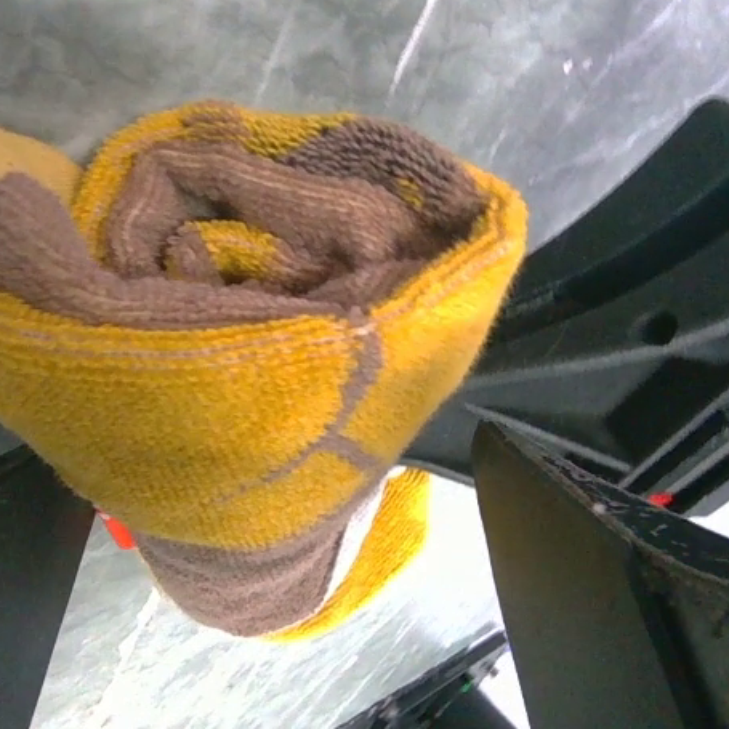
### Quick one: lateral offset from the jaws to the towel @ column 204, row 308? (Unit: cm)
left 0.6 cm

